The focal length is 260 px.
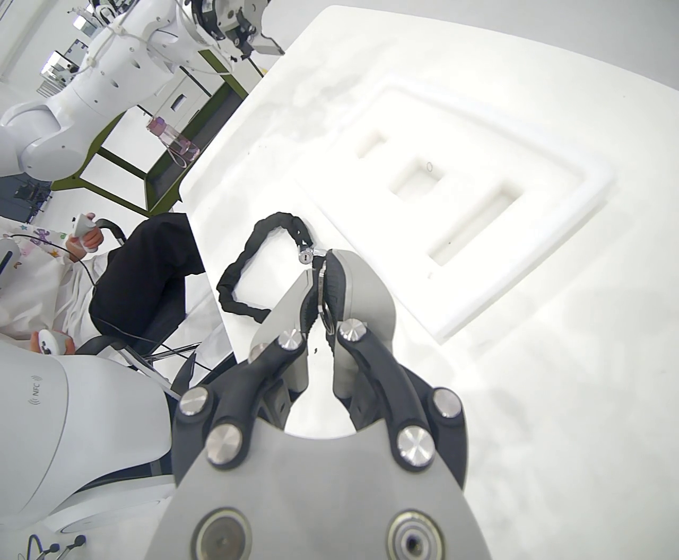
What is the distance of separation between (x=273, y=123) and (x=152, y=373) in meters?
0.899

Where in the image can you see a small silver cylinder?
[305,258]

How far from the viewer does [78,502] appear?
0.294 m

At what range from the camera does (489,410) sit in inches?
8.63

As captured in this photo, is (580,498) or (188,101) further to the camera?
(188,101)

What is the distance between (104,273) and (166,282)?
0.160m

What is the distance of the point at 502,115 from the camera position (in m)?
0.252

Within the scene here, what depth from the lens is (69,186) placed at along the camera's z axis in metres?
0.850

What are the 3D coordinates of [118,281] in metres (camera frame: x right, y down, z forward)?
(-0.587, 0.029, 0.689)

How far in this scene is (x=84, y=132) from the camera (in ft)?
1.290

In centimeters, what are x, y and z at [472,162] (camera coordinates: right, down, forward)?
(15.2, -11.5, 25.9)

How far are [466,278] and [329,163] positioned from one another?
0.794 feet

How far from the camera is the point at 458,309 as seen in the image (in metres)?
0.220

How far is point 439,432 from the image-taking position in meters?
0.062

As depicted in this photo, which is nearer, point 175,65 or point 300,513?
point 300,513

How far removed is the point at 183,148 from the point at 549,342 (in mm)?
1429

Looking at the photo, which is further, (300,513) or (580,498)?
(580,498)

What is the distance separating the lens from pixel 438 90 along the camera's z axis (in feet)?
0.989

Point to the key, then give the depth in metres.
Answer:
(322, 288), 0.117 metres
